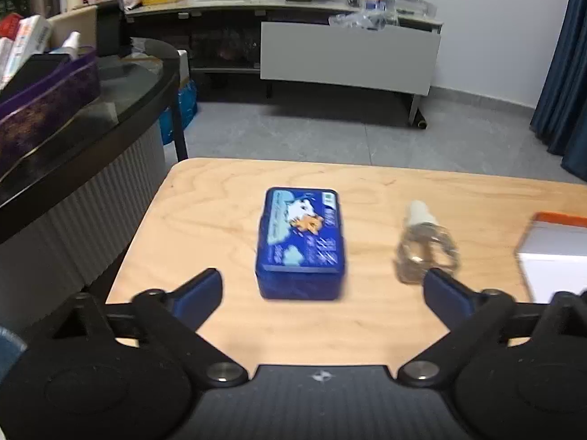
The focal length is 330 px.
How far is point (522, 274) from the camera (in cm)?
25.5
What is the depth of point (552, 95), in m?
1.252
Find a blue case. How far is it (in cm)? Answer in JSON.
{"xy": [301, 248], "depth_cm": 22.2}
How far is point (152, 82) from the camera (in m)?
0.383
